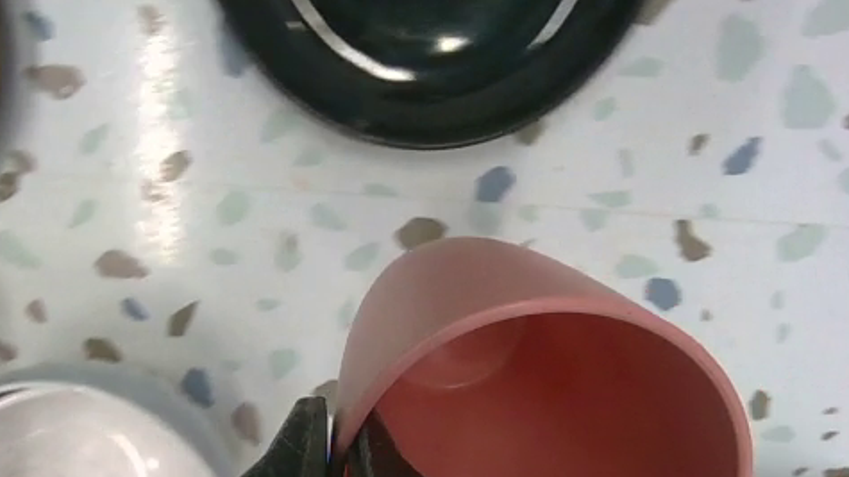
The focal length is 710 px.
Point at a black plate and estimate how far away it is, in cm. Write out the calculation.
Location: (428, 18)
Opposite edges: (231, 20), (631, 20)
Size in the image = 631 - 231 = 400 px
Real size ≈ 13.0 cm
Depth = focal length × real size / size in the image = 710 × 13.0 / 400 = 23.1 cm
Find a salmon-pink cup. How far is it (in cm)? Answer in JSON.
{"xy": [567, 415], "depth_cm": 17.8}
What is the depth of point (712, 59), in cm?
24.7
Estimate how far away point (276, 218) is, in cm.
27.2
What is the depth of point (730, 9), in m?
0.241
